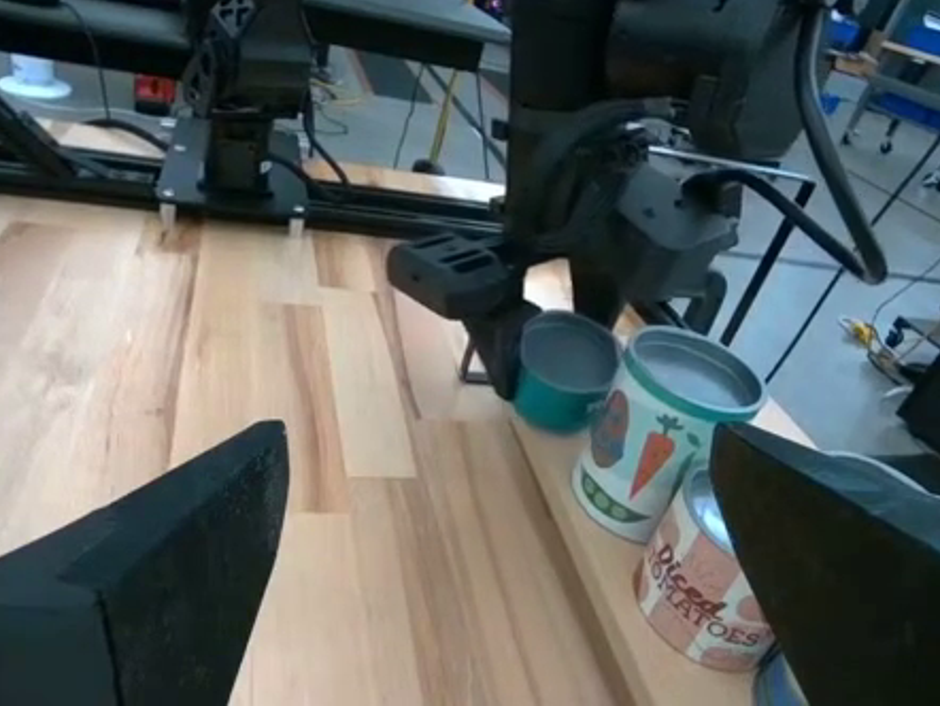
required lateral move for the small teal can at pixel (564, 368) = Right
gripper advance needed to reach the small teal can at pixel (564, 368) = 253 mm
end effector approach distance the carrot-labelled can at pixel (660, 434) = 166 mm
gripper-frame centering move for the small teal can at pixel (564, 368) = 54 mm to the right / 100 mm down
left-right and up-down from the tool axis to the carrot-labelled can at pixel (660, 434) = 81 mm to the right / 92 mm down
